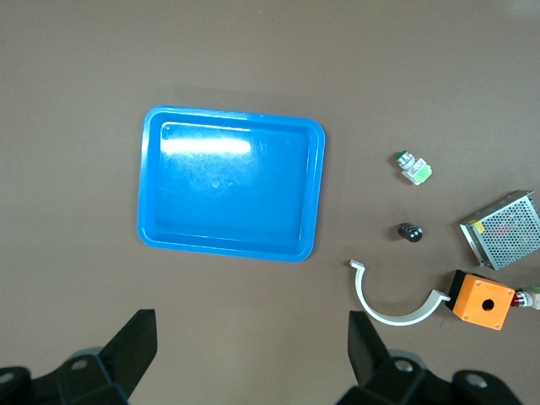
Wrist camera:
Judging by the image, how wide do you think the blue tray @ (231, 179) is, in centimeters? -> That'd be about 33.2 centimeters.
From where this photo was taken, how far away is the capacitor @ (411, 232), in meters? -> The camera is 0.575 meters from the capacitor @ (411, 232).
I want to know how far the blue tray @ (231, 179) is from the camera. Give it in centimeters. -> Maybe 62.6 centimeters.
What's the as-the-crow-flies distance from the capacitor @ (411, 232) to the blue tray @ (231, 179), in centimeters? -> Best guess: 34.1 centimeters.
